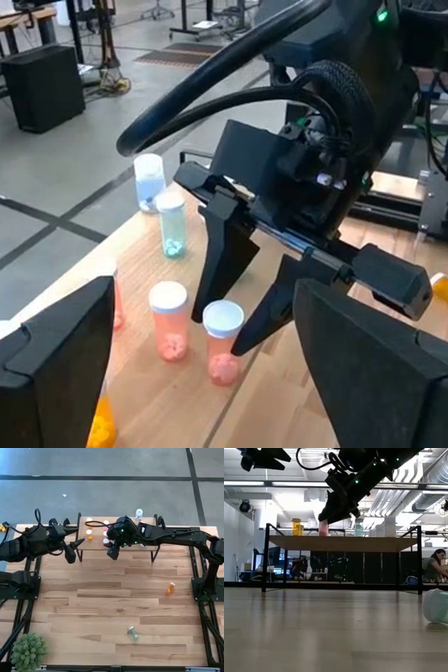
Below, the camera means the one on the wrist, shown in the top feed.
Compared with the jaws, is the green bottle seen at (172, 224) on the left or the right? left
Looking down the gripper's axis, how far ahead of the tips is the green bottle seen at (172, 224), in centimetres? 26.6
